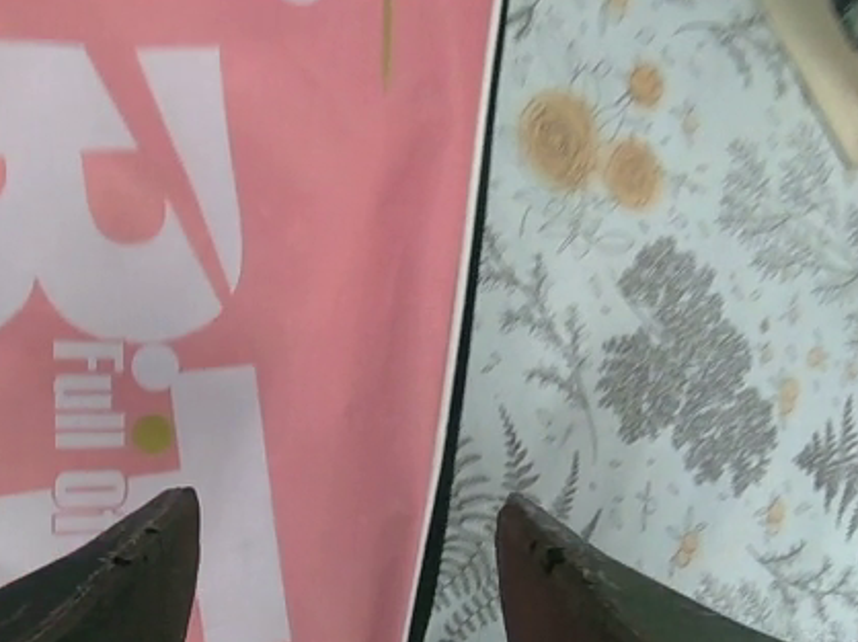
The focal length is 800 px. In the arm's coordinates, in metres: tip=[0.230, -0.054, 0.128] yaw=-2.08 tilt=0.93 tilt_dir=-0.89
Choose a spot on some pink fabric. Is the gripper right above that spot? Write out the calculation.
Pink fabric: at (138, 163)
Spot straight below the gripper: (205, 467)
Gap right in the image ≈ -0.020 m
Gap up in the image ≈ 0.083 m
Image right, in the arm's axes = (cos(yaw), sin(yaw)) = (cos(-2.08), sin(-2.08)) = (-0.487, -0.873)
Image up, in the arm's axes = (-sin(yaw), cos(yaw)) = (0.873, -0.487)
Move = gap right × image right + gap up × image up = -0.020 × (-0.487, -0.873) + 0.083 × (0.873, -0.487) = (0.082, -0.023) m
New position = tip + move = (0.230, -0.054) + (0.082, -0.023) = (0.312, -0.077) m
Distance to move = √(0.082² + (-0.023)²) = 0.085 m
Lined up (within 0.02 m)? 0.085 ≥ 0.02, so no
